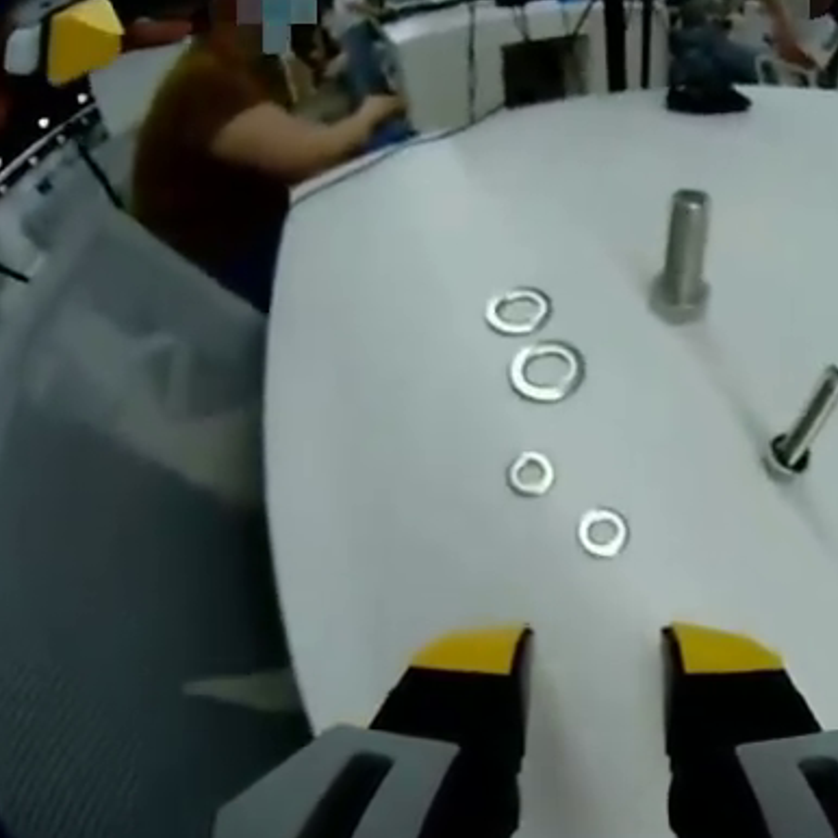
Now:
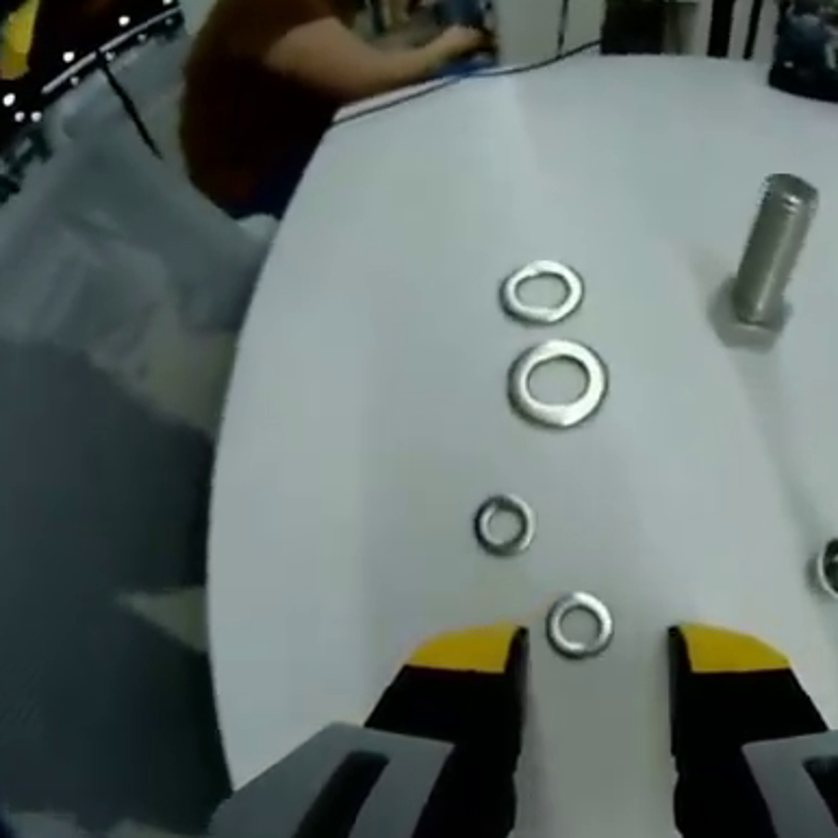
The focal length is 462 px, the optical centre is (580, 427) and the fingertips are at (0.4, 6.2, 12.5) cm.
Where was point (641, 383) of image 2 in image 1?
[607, 363]
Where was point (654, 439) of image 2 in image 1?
[626, 397]
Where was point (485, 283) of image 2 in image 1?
[469, 312]
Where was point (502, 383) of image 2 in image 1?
[503, 380]
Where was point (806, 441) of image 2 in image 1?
[741, 377]
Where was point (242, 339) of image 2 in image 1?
[266, 393]
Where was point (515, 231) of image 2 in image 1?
[482, 265]
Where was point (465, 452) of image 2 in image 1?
[486, 434]
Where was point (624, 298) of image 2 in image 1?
[582, 302]
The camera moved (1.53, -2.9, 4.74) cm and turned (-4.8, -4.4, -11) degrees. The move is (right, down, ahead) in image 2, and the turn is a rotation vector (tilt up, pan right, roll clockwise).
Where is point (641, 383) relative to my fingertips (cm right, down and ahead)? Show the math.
In image 1: (607, 363)
Lens distortion: small
Corrected for the turn = (607, 363) rotated by (4.8, 4.4, 11) degrees = (659, 332)
Parallax in y = 332 - 383 = -51 px
Pixels from centre = 332 - 427 = -95 px
Depth = (focal length × move down - pixels from centre × move ahead) / parallax = (462 × (-2.9) - (-95) × 4.74) / (-51) = (-1339.8 - (-450.3)) / (-51) = -889.5 / (-51) = 17.4 cm
Right of the camera = (x - centre x) × depth / focal length = (641 - 580) × 17.4 / 462 = 2.3 cm
Down from the camera = (y - centre y) × depth / focal length = (383 - 427) × 17.4 / 462 = -1.7 cm
From the fingertips = (right, down, depth) - fingertips = (2.3, -1.7, 17.4) - (0.4, 6.2, 12.5) = (1.9, -7.9, 4.9) cm
Between the fingers? no
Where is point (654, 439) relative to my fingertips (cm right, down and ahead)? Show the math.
In image 1: (626, 397)
Lens distortion: small
Corrected for the turn = (626, 397) rotated by (4.8, 4.4, 11) degrees = (671, 370)
Parallax in y = 370 - 439 = -69 px
Pixels from centre = 370 - 427 = -57 px
Depth = (focal length × move down - pixels from centre × move ahead) / parallax = (462 × (-2.9) - (-57) × 4.74) / (-69) = (-1339.8 - (-270.18)) / (-69) = -1069.62 / (-69) = 15.5 cm
Right of the camera = (x - centre x) × depth / focal length = (654 - 580) × 15.5 / 462 = 2.5 cm
Down from the camera = (y - centre y) × depth / focal length = (439 - 427) × 15.5 / 462 = 0.4 cm
From the fingertips = (right, down, depth) - fingertips = (2.5, 0.4, 15.5) - (0.4, 6.2, 12.5) = (2.1, -5.8, 3.0) cm
Between the fingers? no
